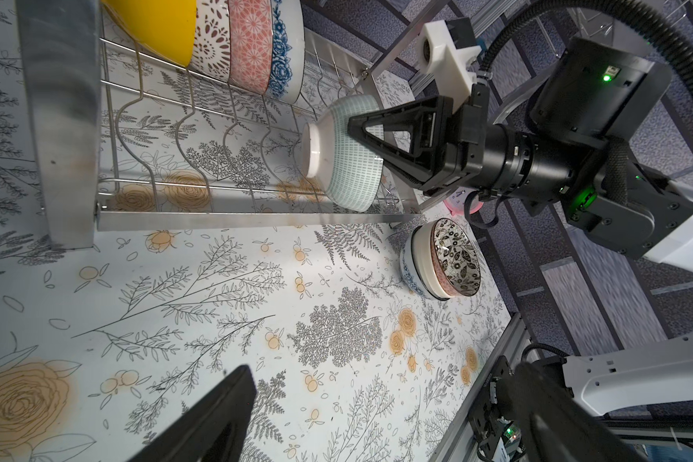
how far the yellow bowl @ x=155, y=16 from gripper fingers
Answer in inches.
About 11.6 inches straight-line.

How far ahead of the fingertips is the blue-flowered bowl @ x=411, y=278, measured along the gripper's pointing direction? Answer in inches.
10.1 inches.

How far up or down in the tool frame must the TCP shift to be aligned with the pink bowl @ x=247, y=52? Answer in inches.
Go 4.4 inches up.

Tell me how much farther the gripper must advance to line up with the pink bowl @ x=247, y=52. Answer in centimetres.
23.6 centimetres ahead.

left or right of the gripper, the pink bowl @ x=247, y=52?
Left for the pink bowl @ x=247, y=52.

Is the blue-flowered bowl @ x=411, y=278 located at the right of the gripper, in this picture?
yes

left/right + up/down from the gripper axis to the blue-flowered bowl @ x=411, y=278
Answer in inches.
Move 1.9 inches right and 6.1 inches down.

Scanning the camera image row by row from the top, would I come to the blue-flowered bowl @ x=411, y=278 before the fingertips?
Yes.

